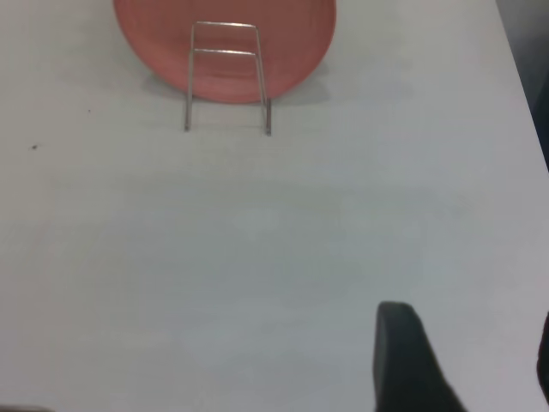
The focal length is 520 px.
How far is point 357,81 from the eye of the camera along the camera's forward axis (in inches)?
23.47

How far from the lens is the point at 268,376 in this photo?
421 millimetres

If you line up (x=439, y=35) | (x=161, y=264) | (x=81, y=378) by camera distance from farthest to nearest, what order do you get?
(x=439, y=35) > (x=161, y=264) > (x=81, y=378)

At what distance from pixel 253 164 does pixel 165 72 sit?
0.429ft

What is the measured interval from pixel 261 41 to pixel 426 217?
9.71 inches

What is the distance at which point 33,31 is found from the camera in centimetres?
61.1

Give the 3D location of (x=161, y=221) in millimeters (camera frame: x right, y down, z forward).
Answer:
(-101, 10, 489)

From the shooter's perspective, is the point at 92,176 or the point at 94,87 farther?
the point at 94,87

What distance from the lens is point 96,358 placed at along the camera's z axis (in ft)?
1.384

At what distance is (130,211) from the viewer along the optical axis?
0.492 metres

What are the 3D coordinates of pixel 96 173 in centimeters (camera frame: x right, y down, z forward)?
(-16.9, -3.6, 51.3)

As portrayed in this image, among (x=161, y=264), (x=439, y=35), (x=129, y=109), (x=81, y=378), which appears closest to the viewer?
(x=81, y=378)

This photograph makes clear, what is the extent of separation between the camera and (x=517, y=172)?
540 millimetres

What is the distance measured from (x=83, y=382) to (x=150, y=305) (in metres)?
0.077

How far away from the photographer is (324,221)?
0.498m

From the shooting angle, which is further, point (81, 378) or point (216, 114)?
point (216, 114)

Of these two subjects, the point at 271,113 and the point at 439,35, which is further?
the point at 439,35

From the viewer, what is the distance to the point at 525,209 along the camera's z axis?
51.7 centimetres

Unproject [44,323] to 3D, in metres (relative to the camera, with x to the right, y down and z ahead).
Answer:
(-0.186, 0.093, 0.434)

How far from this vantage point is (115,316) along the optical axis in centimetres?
44.0

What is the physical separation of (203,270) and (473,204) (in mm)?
271

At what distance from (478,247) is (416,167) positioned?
3.98 inches

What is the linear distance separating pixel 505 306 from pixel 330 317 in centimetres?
15.5
